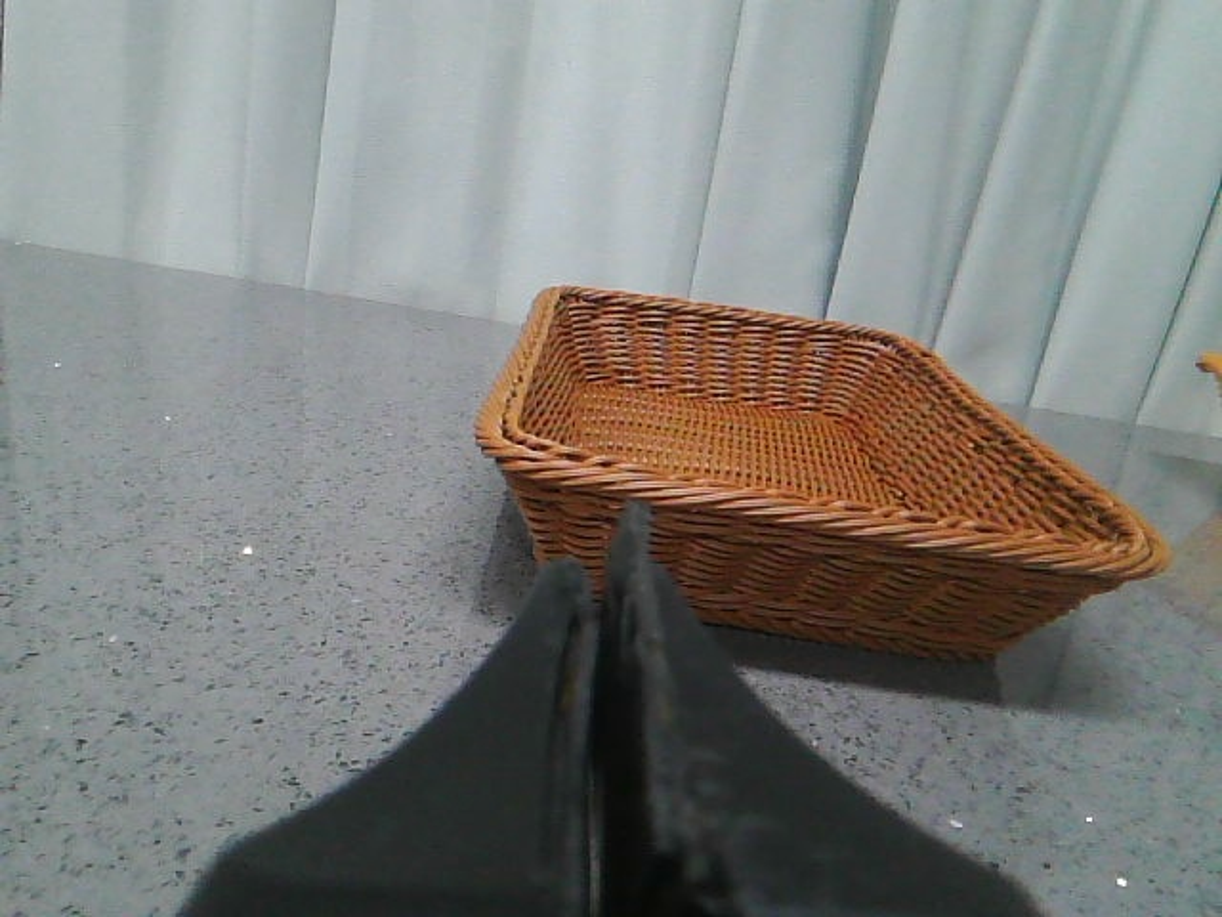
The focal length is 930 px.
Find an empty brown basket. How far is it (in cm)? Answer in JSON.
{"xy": [802, 469], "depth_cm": 50.4}
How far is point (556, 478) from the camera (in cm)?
29.3
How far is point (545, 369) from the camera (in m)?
0.458
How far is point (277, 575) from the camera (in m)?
0.336
